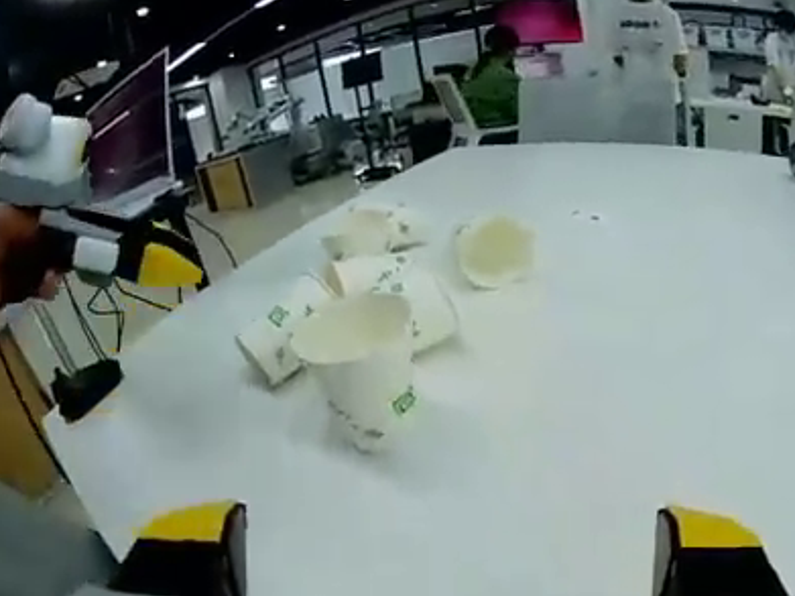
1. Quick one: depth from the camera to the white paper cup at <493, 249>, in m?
The depth is 0.417 m.
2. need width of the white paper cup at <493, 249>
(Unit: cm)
Maybe 7.7 cm.
